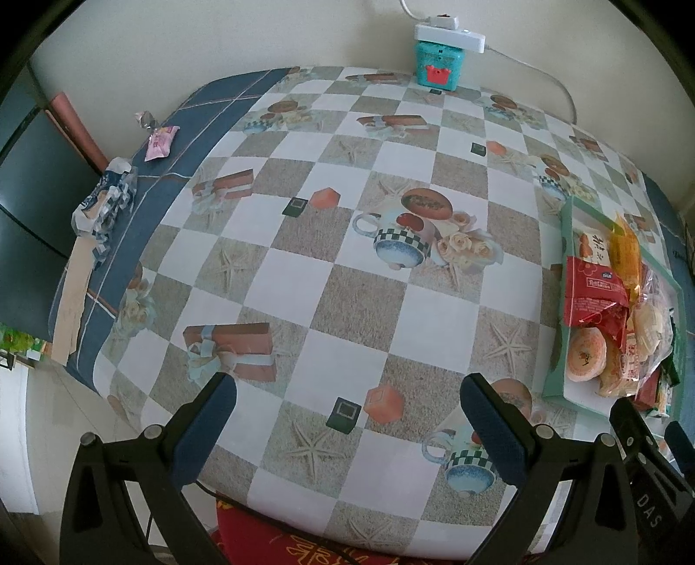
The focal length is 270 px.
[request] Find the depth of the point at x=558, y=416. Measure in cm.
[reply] The camera is 16.5 centimeters from the point at x=558, y=416.
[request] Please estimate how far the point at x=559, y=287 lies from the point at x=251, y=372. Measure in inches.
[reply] Approximately 11.9 inches.
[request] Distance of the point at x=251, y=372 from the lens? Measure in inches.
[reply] Maybe 8.1 inches.
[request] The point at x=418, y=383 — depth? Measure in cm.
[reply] 19.3 centimeters.
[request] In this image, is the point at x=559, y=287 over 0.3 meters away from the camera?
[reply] nope
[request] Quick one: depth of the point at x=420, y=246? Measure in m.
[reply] 0.232 meters, roughly.
